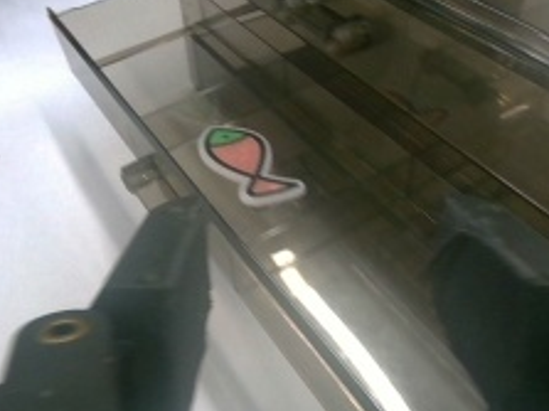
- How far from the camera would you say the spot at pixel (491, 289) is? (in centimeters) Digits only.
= 8.3
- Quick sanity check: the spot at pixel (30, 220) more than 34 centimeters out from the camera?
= No.
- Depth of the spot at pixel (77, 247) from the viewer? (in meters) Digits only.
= 0.215
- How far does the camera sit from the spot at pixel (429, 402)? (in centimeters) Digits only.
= 16.4
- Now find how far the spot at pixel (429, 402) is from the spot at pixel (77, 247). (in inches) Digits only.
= 5.7
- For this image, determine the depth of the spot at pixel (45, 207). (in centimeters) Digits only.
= 23.2
